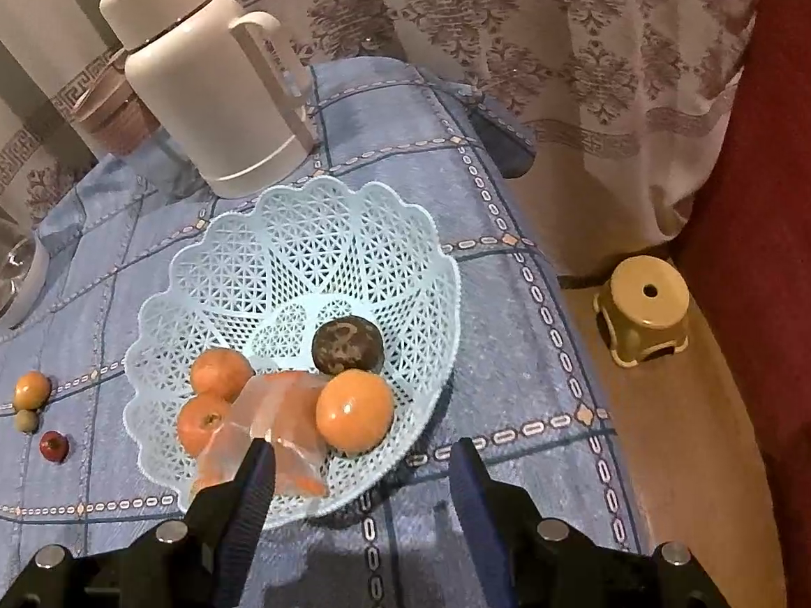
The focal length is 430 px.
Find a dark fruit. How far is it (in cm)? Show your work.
Pixel: (347, 345)
Edges: (311, 348), (382, 341)
Size in pixels = √((382 - 311)² + (348 - 341)²) = 71 px
True size ≈ 4.0 cm
Distance from the camera = focal length · true size / size in pixels = 430 · 4.0 / 71 = 24.2 cm
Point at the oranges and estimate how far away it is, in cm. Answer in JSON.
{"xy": [354, 412], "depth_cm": 20.0}
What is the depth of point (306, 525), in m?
0.222
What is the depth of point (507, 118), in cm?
48.1
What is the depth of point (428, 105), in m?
0.377
